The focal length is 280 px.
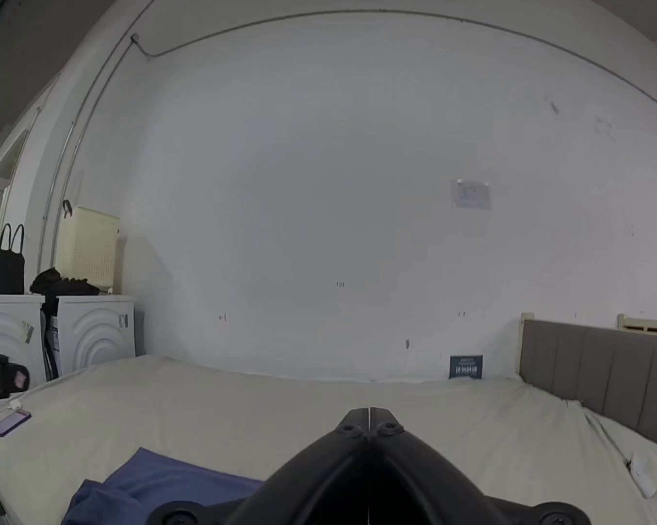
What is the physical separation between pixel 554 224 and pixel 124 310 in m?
2.519

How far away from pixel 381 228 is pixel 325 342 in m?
0.636

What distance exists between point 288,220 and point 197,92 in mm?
1397

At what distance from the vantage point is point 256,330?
4.559 feet

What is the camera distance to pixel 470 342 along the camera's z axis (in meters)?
1.204

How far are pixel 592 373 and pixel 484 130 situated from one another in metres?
1.409

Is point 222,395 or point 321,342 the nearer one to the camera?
point 222,395

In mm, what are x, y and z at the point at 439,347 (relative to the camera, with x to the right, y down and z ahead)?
(542, 412, 1227)

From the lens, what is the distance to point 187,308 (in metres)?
1.482

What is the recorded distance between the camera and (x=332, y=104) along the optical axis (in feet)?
4.977

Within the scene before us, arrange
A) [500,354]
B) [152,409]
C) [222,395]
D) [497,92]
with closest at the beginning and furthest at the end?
[152,409] → [222,395] → [500,354] → [497,92]

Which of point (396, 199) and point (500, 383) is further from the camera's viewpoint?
point (396, 199)

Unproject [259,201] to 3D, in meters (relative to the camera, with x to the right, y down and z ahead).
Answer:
(-0.383, -0.338, 1.492)

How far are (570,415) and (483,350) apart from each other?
67.3 centimetres

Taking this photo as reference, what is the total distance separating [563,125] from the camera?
1.268 m

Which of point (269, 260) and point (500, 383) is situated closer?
point (500, 383)

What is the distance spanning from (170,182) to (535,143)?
234.3 cm

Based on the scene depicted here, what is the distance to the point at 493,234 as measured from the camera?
126.3 centimetres

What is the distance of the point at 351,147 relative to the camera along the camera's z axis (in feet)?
4.767

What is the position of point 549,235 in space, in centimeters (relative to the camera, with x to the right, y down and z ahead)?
(121.9, -19.3, 120.5)

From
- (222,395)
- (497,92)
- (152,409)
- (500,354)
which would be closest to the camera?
(152,409)

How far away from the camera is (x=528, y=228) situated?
1.234 metres

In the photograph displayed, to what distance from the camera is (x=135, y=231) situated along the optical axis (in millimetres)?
1645
